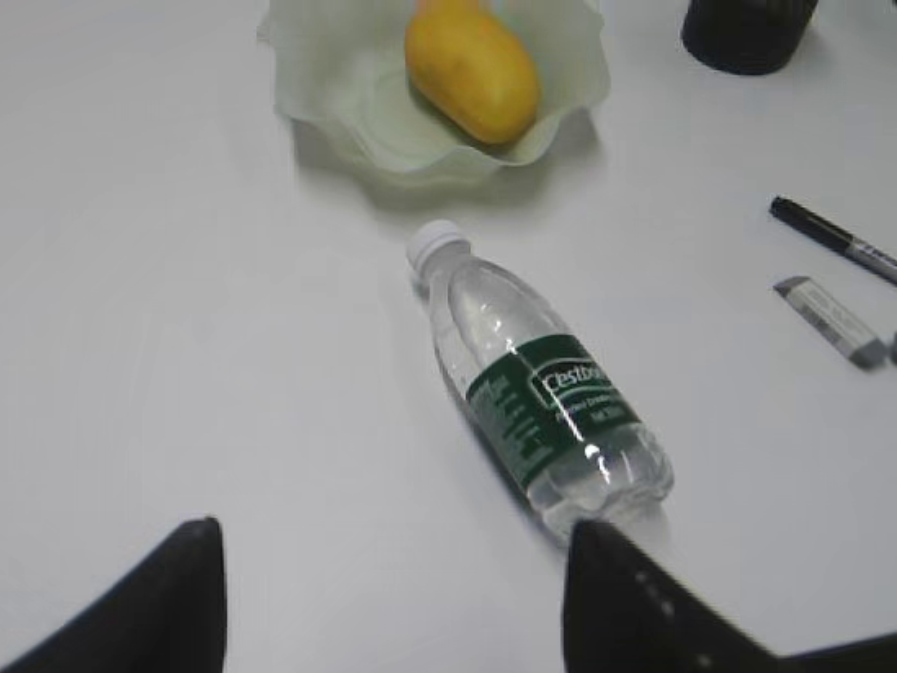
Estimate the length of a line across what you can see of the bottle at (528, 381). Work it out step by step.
True span ≈ 17.6 cm
Edges: (422, 229), (624, 519)
Span in pixels = √((624 - 422)² + (519 - 229)²) = 353 px
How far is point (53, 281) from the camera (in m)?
0.445
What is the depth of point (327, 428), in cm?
39.4
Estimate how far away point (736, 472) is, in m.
0.380
